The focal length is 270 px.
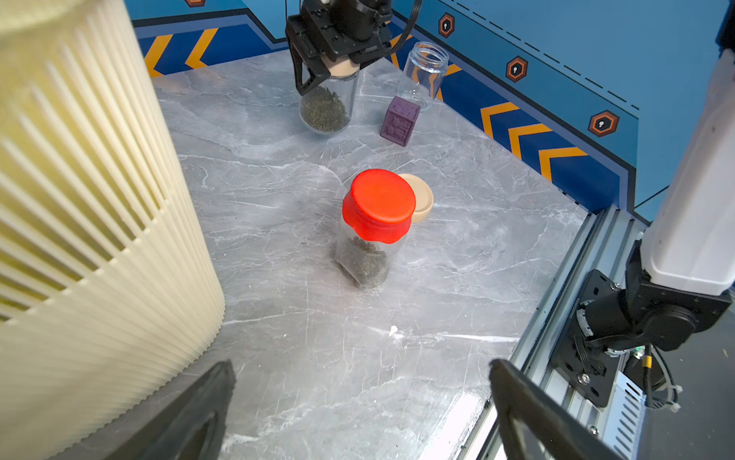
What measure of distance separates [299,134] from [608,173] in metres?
0.607

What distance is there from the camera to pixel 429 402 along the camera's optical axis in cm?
29.6

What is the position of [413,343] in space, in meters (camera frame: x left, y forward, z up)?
(-0.055, 0.325, -0.127)

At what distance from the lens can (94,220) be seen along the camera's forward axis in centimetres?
9.9

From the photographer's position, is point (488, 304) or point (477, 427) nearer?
point (477, 427)

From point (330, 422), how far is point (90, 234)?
0.253 meters

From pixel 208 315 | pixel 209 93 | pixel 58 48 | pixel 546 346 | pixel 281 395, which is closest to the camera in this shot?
pixel 58 48

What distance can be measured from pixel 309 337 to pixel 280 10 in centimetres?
62.8

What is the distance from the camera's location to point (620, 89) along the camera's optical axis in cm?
46.7

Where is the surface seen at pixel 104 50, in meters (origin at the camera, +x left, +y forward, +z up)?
(0.080, 0.079, 0.052)

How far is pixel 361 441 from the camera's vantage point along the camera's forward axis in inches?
10.45

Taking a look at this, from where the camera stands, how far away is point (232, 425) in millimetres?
251

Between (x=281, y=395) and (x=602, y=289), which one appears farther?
(x=602, y=289)

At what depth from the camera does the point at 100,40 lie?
7.7 centimetres

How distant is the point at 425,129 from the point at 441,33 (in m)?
0.257

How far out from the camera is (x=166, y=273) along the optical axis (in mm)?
153

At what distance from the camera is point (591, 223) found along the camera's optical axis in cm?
51.8

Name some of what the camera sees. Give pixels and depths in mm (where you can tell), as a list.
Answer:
- loose beige lid (422,200)
- glass jar (327,103)
- cream slatted bin (93,195): 92 mm
- red-lidded jar (372,229): 248 mm
